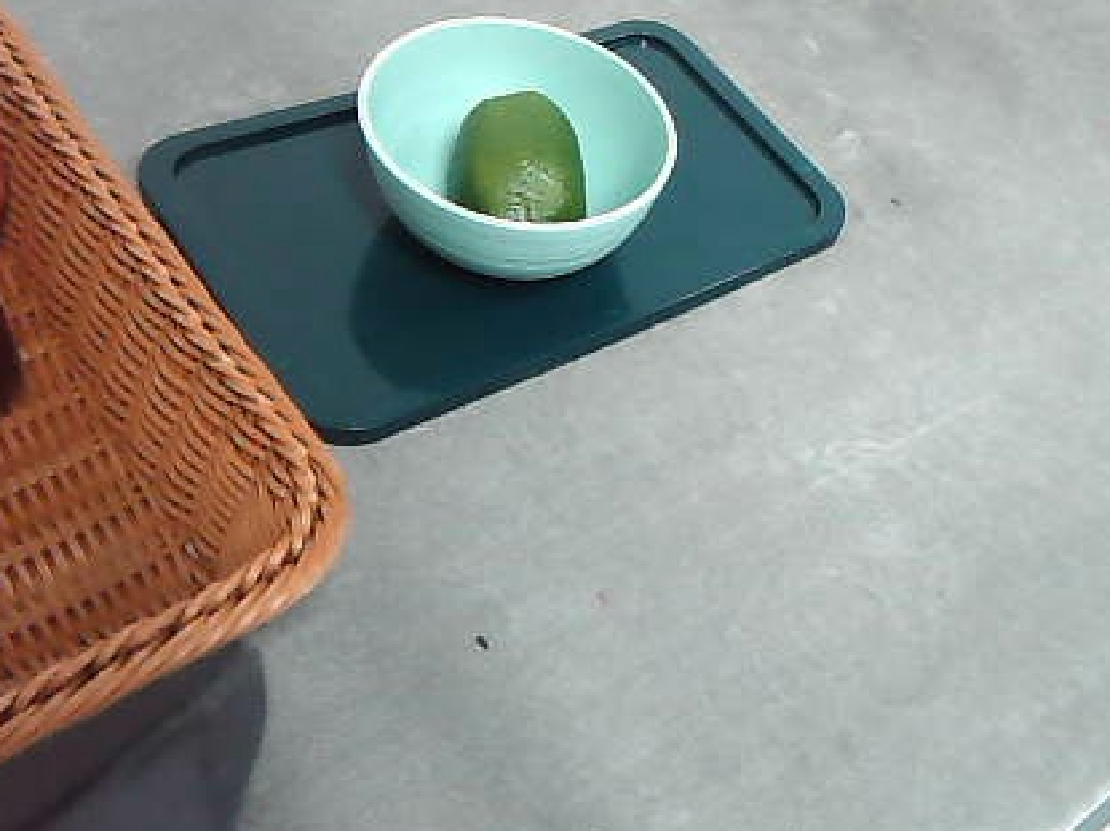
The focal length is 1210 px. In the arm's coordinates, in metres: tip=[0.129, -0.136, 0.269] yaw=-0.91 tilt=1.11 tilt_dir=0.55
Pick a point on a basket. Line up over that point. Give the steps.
Basket: pixel (84, 509)
Where the gripper would land: below the picture
Gap right in the picture ≈ -0.151 m
Gap up in the picture ≈ 0.164 m
Picture right, in the arm's axes = (cos(yaw), sin(yaw)) = (cos(-0.91), sin(-0.91)) = (0.614, -0.790)
Picture up, in the arm's axes = (-sin(yaw), cos(yaw)) = (0.790, 0.614)
Move = gap right × picture right + gap up × picture up = -0.151 × (0.614, -0.790) + 0.164 × (0.790, 0.614) = (0.037, 0.220) m
Goal = tip + move = (0.129, -0.136) + (0.037, 0.220) = (0.166, 0.084) m
Distance to move = √(0.037² + 0.220²) = 0.223 m
Lined up to begin with (within 0.02 m)? 0.223 ≥ 0.02, so no
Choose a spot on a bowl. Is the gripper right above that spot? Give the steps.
Bowl: pixel (418, 78)
Where the gripper would land: below the picture
Gap right in the picture ≈ -0.080 m
Gap up in the picture ≈ 0.346 m
Picture right, in the arm's axes = (cos(yaw), sin(yaw)) = (cos(-0.91), sin(-0.91)) = (0.614, -0.790)
Picture up, in the arm's axes = (-sin(yaw), cos(yaw)) = (0.790, 0.614)
Move = gap right × picture right + gap up × picture up = -0.080 × (0.614, -0.790) + 0.346 × (0.790, 0.614) = (0.224, 0.276) m
Goal = tip + move = (0.129, -0.136) + (0.224, 0.276) = (0.353, 0.140) m
Distance to move = √(0.224² + 0.276²) = 0.355 m
Lined up (within 0.02 m)? 0.355 ≥ 0.02, so no
